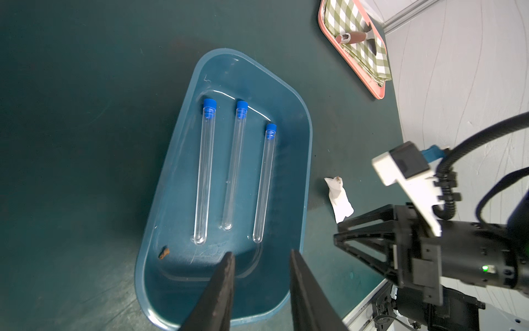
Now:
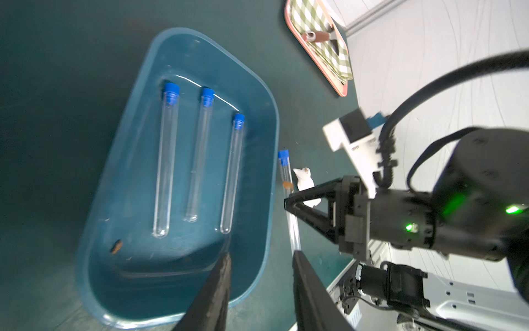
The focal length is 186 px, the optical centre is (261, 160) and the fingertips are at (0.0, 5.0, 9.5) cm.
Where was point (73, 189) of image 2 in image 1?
[129, 198]
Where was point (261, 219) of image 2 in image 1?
[293, 232]
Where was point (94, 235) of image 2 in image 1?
[151, 246]
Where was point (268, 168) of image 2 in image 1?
[301, 181]
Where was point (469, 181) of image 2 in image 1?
out of view
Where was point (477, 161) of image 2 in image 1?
out of view
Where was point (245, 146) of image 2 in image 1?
[277, 155]
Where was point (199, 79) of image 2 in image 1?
[234, 92]
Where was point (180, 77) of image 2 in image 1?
[217, 92]
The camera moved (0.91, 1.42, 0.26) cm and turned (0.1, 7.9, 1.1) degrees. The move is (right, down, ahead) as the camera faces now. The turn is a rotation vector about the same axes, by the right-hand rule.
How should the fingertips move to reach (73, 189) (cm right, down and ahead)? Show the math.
Same point in image 1: (129, 198)
Lens distortion: small, but non-square pixels can throw off triangulation
Depth by eye ≈ 15.5 cm
Right of the camera ≈ -15.8 cm
Down from the camera ≈ 2.3 cm
Offset = (right, down, depth) - fingertips = (-15.8, 2.3, 15.5) - (0.0, 5.0, 9.5) = (-15.8, -2.7, 6.0) cm
Between the fingers? no
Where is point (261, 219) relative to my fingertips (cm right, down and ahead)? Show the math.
Same point in image 1: (293, 232)
Lens distortion: small, but non-square pixels can throw off triangulation
Depth by eye ≈ 22.4 cm
Right of the camera ≈ -0.1 cm
Down from the camera ≈ 6.7 cm
Offset = (right, down, depth) - fingertips = (-0.1, 6.7, 22.4) - (0.0, 5.0, 9.5) = (-0.1, 1.7, 12.9) cm
Between the fingers? no
